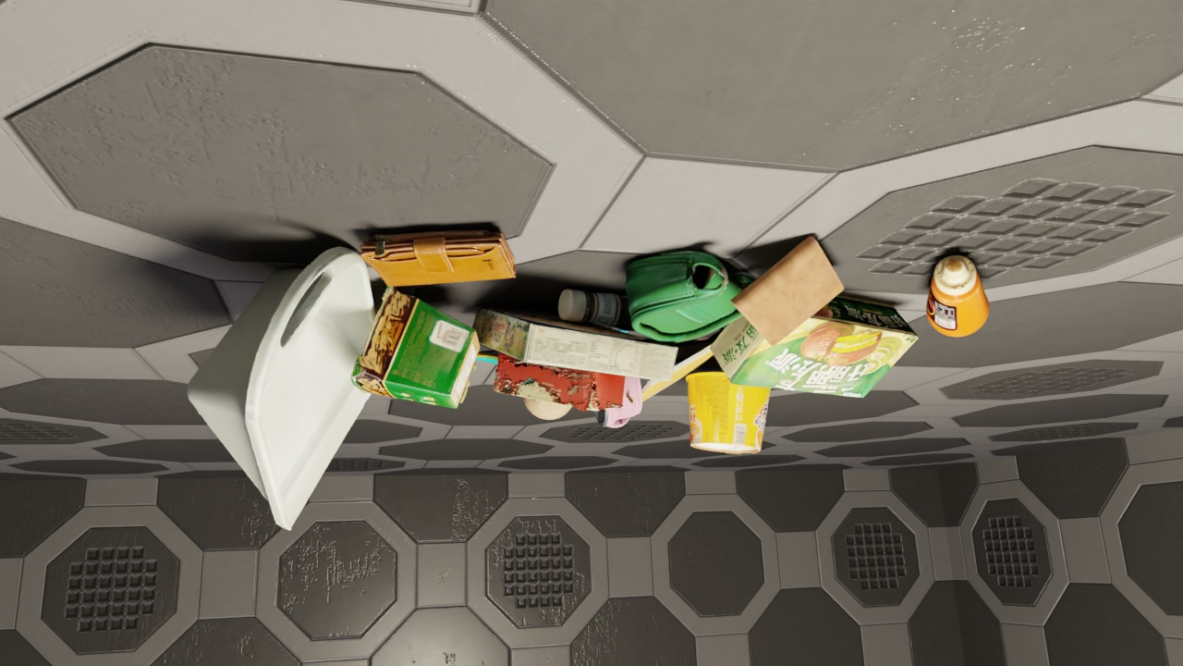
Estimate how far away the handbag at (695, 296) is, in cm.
88.7
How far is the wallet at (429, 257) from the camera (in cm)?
80.0
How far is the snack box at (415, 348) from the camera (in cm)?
92.9
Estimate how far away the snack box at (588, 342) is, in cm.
97.3
